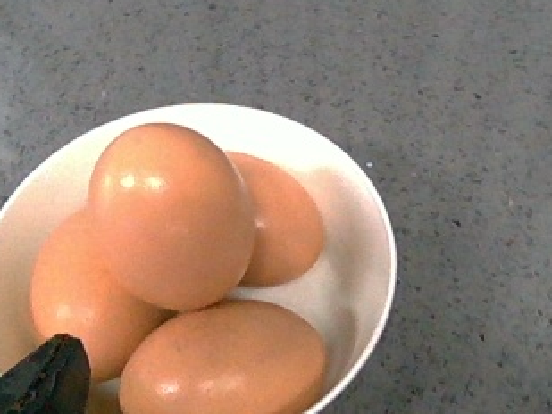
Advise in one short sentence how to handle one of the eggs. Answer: Grip the egg gently and evenly so its shell doesn't crack.
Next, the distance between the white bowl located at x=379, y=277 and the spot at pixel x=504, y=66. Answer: Around 0.160 m.
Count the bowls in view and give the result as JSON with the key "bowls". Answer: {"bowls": 1}
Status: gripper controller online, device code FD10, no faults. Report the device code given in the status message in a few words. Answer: FD10
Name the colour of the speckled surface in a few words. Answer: Dark grey
